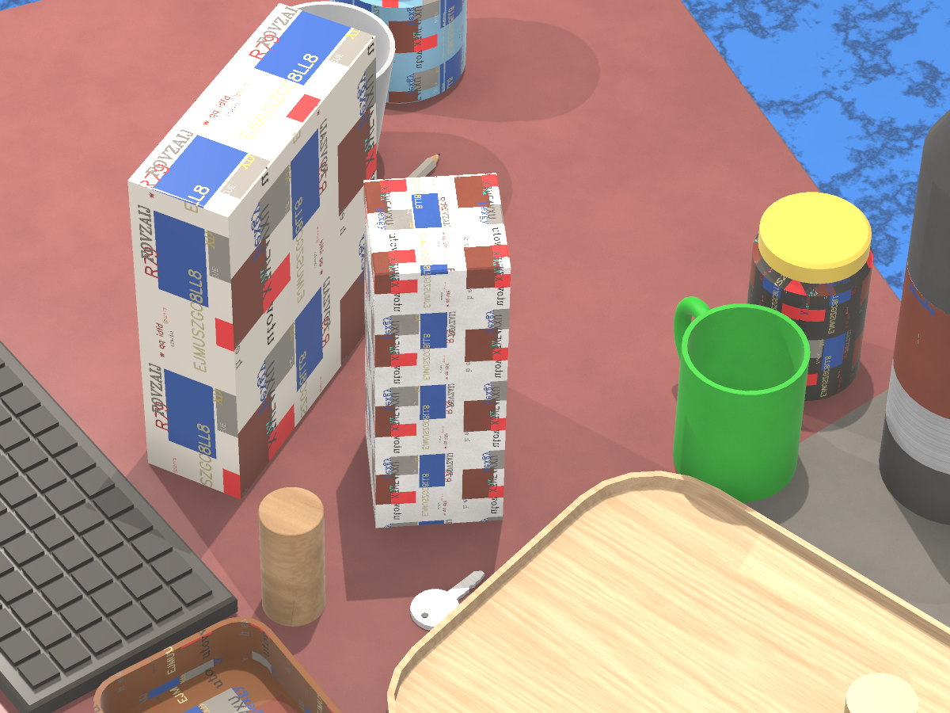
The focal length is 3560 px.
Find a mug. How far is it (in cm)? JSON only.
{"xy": [739, 397], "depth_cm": 190.4}
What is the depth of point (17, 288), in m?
2.072
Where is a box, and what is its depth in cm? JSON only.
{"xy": [435, 348], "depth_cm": 185.0}
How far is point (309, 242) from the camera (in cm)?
192.1
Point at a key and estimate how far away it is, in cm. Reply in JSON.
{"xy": [441, 601], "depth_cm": 190.5}
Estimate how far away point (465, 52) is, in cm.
220.0
